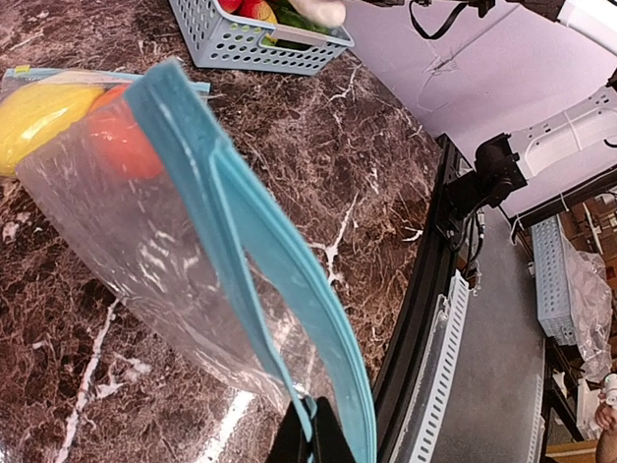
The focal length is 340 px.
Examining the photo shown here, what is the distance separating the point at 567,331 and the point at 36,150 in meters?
0.923

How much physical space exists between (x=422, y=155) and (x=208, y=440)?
536 millimetres

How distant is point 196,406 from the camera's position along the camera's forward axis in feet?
0.689

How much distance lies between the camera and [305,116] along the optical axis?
409mm

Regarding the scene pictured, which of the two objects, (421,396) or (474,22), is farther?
(474,22)

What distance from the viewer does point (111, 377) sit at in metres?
0.184

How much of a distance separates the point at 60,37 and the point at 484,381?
69.7 cm

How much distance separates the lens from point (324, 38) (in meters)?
0.357

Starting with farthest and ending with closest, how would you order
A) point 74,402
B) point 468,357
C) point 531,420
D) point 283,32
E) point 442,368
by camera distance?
point 531,420 > point 468,357 > point 442,368 > point 283,32 > point 74,402

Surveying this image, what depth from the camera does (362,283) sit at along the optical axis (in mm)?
353

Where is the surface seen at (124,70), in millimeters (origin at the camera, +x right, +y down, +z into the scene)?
(-184, -162, 276)

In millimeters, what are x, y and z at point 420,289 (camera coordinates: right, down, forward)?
(142, 74, 410)

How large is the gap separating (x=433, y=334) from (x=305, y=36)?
38.8cm

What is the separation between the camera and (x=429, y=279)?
0.432 metres

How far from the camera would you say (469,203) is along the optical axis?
0.503m

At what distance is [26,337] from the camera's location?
157mm

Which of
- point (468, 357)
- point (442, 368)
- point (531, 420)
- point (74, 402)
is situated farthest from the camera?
point (531, 420)

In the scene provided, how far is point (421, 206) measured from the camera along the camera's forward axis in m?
0.492

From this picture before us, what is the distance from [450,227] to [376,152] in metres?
0.167

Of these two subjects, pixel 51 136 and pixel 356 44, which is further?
pixel 356 44

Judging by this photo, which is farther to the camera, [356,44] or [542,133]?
[356,44]

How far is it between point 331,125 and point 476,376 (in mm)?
409

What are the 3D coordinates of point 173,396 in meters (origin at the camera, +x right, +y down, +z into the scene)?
(-0.094, 0.116, 0.204)
